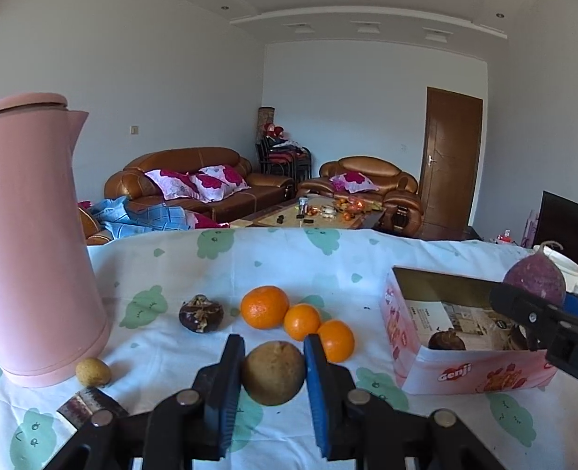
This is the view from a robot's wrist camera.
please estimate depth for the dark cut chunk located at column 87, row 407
around 0.12 metres
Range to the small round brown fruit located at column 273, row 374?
around 0.10 metres
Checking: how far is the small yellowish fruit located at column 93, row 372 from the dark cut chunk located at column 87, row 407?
around 0.05 metres
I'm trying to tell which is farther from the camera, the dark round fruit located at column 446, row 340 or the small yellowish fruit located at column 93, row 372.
the dark round fruit
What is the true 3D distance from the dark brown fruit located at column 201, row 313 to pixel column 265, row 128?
around 4.38 metres
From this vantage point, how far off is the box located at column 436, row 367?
around 0.18 metres
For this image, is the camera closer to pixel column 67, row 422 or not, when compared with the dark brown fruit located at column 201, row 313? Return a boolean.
true
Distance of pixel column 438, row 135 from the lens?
around 3.71 metres
